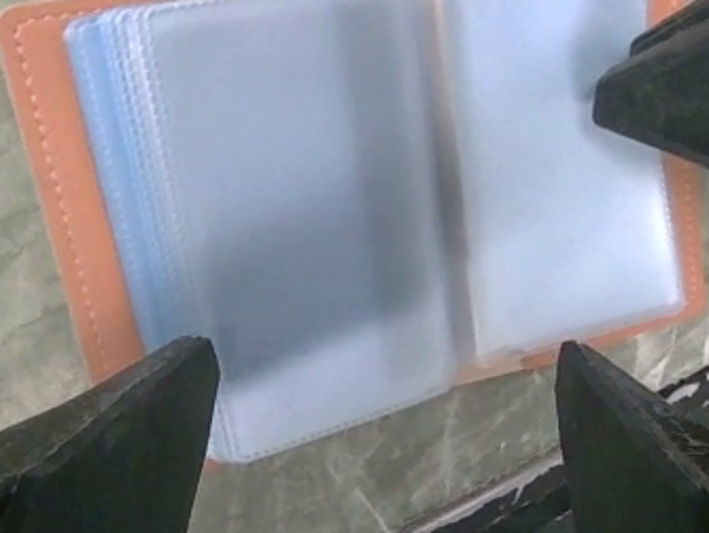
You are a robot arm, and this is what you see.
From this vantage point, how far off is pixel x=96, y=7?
About 163 millimetres

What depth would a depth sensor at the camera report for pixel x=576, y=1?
About 190 millimetres

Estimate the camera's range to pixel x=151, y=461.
About 124 millimetres

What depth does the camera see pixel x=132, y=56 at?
About 164 millimetres

